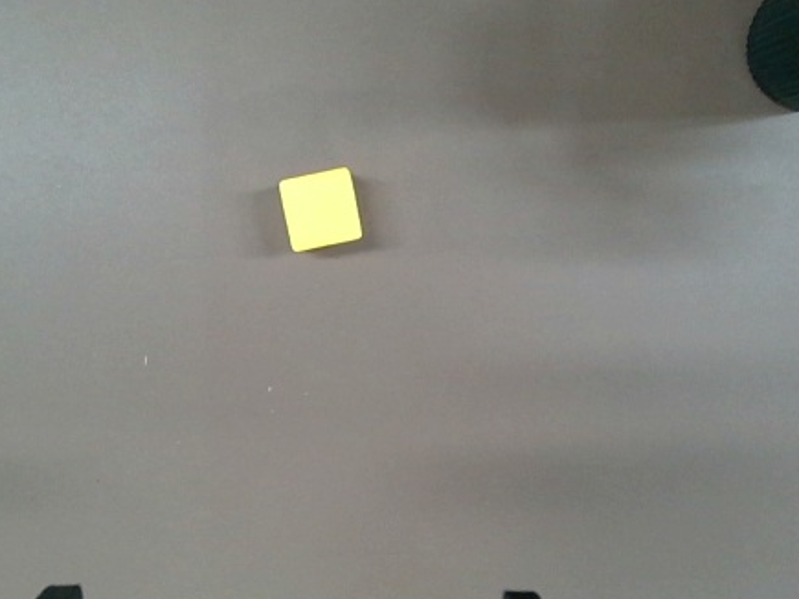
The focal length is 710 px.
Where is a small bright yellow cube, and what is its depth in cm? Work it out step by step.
Position in the image: (318, 201)
Edges: (313, 173), (328, 245)
Apparent span = sqrt((328 - 313)^2 + (245 - 173)^2) = 74 px
Actual span ≈ 5.0 cm
Distance = focal length * actual span / apparent span = 710 * 5.0 / 74 = 48.0 cm
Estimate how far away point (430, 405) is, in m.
0.566
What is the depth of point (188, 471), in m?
0.569
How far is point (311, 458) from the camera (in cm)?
57.1
